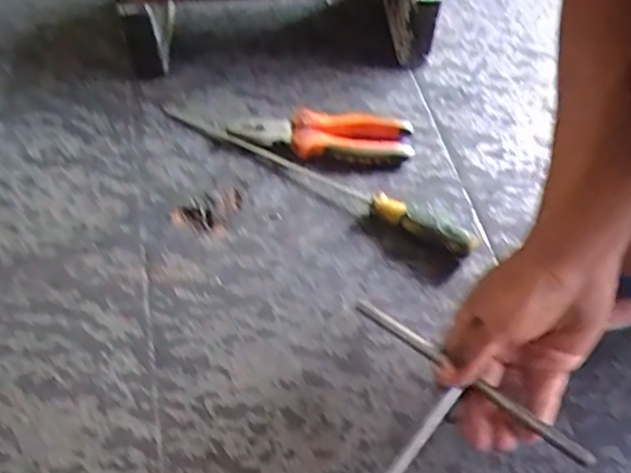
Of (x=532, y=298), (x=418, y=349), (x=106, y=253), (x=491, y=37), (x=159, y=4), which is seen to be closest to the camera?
(x=532, y=298)

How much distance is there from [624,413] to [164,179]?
436 mm

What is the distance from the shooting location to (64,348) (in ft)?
1.699

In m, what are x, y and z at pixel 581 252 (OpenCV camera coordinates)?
(0.168, 0.010, 0.406)

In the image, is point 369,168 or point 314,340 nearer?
point 314,340

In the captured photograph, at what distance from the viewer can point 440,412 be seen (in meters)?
0.443

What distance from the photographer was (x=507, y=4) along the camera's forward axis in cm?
75.4

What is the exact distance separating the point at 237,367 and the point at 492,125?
1.147 ft

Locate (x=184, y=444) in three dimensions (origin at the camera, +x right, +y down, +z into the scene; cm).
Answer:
(-9.5, 15.1, 47.5)

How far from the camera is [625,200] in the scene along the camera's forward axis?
40.7cm

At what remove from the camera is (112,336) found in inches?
20.53

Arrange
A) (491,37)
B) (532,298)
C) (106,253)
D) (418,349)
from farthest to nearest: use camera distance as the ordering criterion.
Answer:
(491,37)
(106,253)
(418,349)
(532,298)

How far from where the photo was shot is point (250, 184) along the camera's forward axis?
61.2 cm

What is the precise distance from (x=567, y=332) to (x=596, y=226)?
0.244 ft

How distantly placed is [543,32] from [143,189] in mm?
463

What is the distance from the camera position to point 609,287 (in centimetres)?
41.8

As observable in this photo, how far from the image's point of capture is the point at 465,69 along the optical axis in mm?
693

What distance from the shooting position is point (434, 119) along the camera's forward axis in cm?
65.0

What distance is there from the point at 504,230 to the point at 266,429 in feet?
0.887

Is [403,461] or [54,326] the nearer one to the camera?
[403,461]

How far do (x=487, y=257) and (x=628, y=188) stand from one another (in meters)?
0.169

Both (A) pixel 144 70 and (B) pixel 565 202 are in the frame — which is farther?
(A) pixel 144 70

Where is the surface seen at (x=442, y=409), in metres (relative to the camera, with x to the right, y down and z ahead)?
(0.087, 0.119, 0.444)
